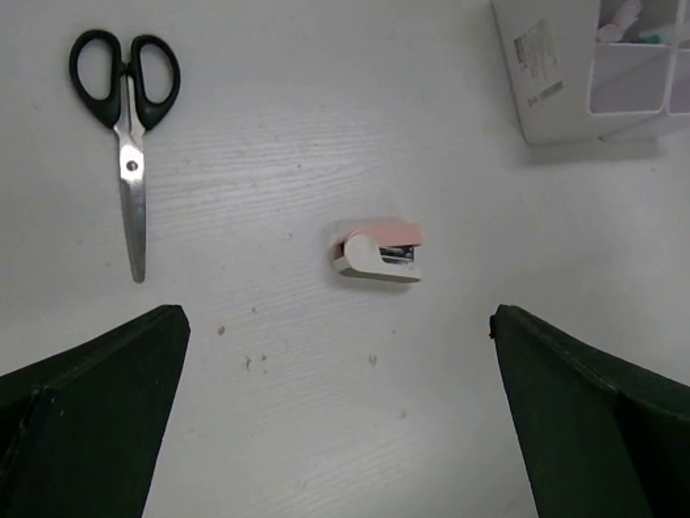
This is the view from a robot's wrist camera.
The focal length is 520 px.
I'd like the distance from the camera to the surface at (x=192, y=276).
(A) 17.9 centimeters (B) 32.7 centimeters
(B) 32.7 centimeters
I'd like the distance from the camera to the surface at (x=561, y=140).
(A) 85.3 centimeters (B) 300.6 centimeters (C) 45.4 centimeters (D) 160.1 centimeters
(C) 45.4 centimeters
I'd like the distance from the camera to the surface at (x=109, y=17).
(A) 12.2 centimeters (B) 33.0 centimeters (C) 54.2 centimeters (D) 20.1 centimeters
(B) 33.0 centimeters
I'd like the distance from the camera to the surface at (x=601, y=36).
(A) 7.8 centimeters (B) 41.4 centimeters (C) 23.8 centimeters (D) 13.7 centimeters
(B) 41.4 centimeters
